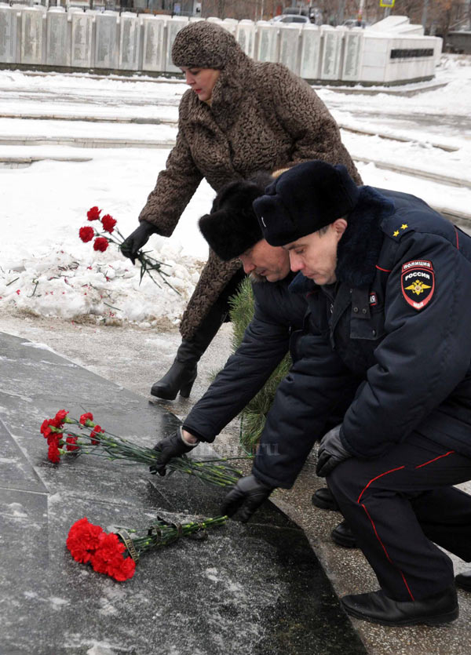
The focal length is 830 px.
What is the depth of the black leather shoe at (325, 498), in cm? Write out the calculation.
Edges: (311, 502), (336, 502)
Real span across the line of sight: about 9.8 cm
Apparent span = 336 - 311 = 25 px
Distance from the camera = focal length * real span / apparent span = 830 * 9.8 / 25 = 325.4 cm
